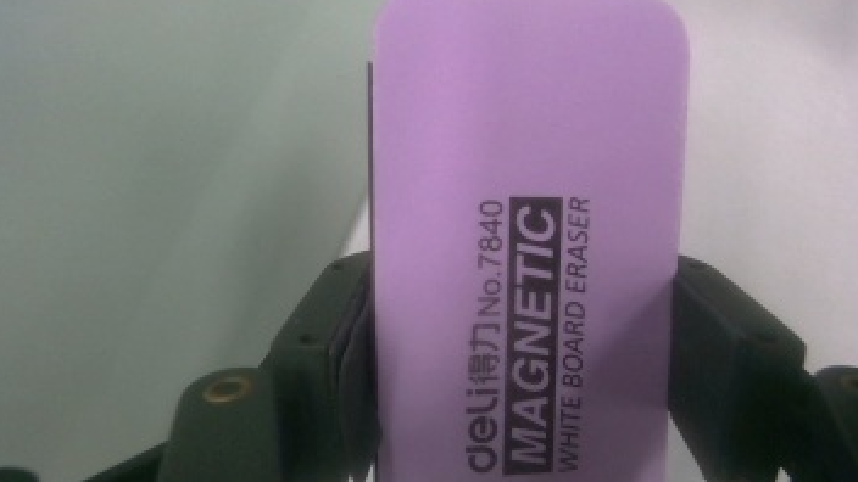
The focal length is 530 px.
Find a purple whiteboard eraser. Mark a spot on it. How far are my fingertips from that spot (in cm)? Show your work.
Where the fingertips would meet: pixel (508, 293), depth ≈ 11.4 cm
Purple whiteboard eraser: pixel (530, 79), depth ≈ 8.0 cm
Ahead = object depth - fingertip depth = 8.0 - 11.4 = -3.4 cm
Right of the fingertips ≈ 0.1 cm
Down from the fingertips ≈ -3.5 cm
Distance = sqrt(ahead^2 + right^2 + down^2) = sqrt((-3.4)^2 + 0.1^2 + (-3.5)^2) = 4.9 cm
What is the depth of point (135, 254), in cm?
16.8
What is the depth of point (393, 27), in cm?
7.8
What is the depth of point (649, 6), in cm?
8.1
